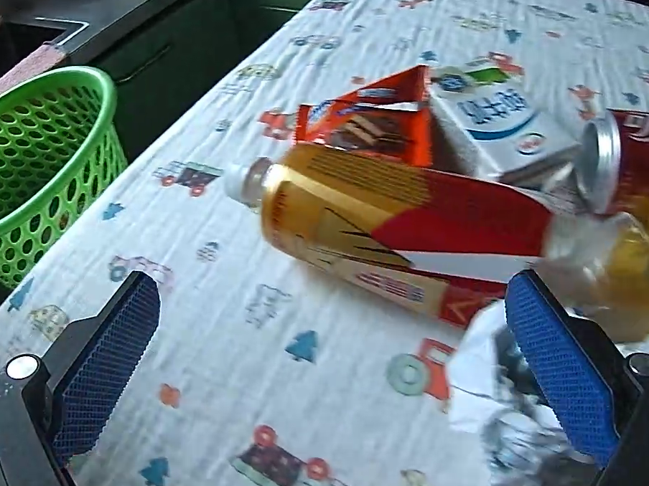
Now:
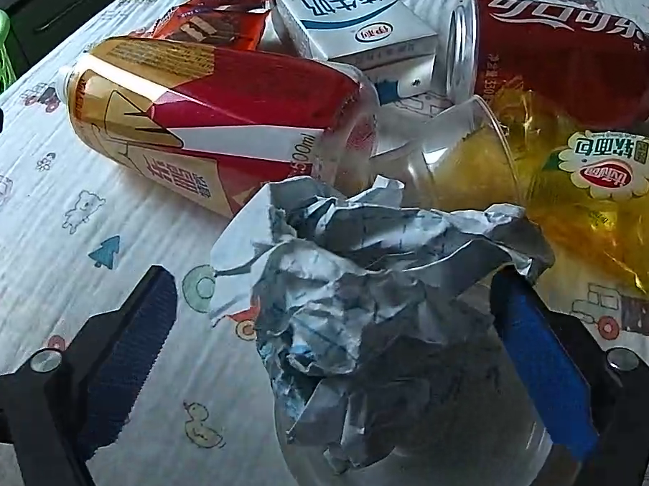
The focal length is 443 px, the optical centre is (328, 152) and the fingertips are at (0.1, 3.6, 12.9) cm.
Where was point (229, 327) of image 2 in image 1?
[434, 405]
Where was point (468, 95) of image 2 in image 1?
[609, 204]
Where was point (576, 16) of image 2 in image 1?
out of view
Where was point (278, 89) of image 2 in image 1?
[493, 219]
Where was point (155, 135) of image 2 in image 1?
[379, 255]
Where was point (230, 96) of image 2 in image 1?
[453, 224]
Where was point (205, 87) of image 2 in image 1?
[429, 215]
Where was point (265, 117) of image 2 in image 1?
[489, 245]
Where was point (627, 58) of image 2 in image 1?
out of view
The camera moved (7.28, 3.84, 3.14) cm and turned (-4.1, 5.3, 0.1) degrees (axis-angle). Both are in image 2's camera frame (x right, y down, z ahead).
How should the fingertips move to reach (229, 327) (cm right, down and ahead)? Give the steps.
Same point in image 1: (434, 405)
Lens distortion: too large to triangulate
Estimated depth ~ 16.3 cm
Right of the camera ~ -4.0 cm
Down from the camera ~ 6.9 cm
From the fingertips = (right, down, depth) - fingertips = (-4.0, 6.9, 16.3) - (0.1, 3.6, 12.9) = (-4.1, 3.3, 3.4) cm
Would the fingertips close on that exact spot? no
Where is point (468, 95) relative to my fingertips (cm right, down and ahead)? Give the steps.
Same point in image 1: (609, 204)
Lens distortion: too large to triangulate
Estimated depth ~ 19.9 cm
Right of the camera ~ 6.5 cm
Down from the camera ~ -2.7 cm
From the fingertips = (right, down, depth) - fingertips = (6.5, -2.7, 19.9) - (0.1, 3.6, 12.9) = (6.4, -6.3, 7.0) cm
Would the fingertips close on that exact spot? no
